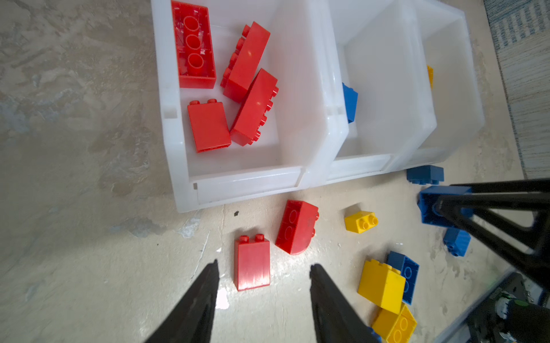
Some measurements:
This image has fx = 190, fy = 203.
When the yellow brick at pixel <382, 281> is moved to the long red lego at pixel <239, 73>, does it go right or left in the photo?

left

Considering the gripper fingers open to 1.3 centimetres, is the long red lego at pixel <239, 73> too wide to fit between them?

yep

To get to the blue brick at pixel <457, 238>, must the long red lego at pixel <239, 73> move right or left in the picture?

right

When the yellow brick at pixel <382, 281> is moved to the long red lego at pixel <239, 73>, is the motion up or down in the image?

up

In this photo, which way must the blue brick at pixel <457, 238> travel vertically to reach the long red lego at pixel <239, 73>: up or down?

up

